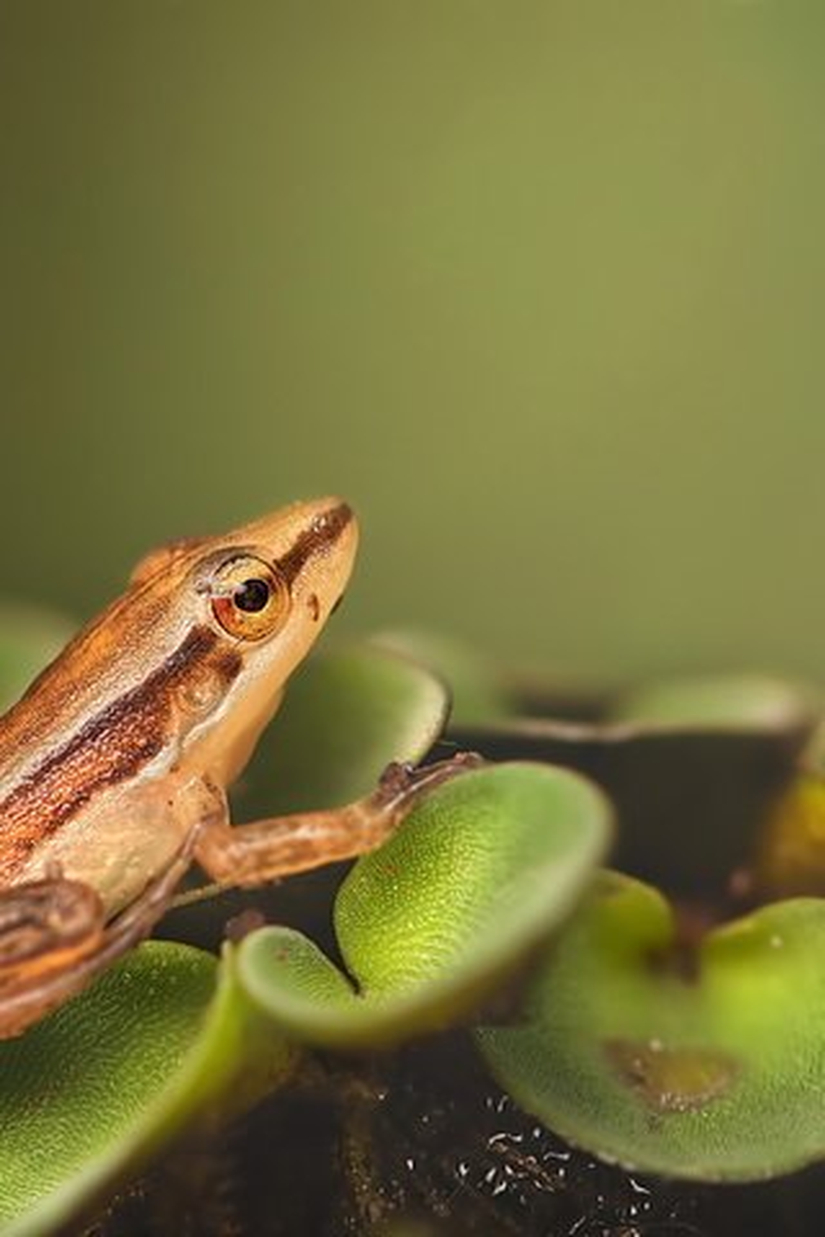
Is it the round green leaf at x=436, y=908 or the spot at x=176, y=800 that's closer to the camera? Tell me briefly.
The closer one is the round green leaf at x=436, y=908.
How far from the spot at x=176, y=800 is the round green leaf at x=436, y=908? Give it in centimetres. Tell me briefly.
Around 3.1 centimetres, point to point.
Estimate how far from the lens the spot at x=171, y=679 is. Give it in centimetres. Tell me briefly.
It's roughly 15.7 centimetres from the lens.
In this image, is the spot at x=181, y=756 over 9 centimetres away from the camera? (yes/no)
Yes.
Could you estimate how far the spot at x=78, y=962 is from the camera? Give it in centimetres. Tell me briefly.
Close to 14.0 centimetres.
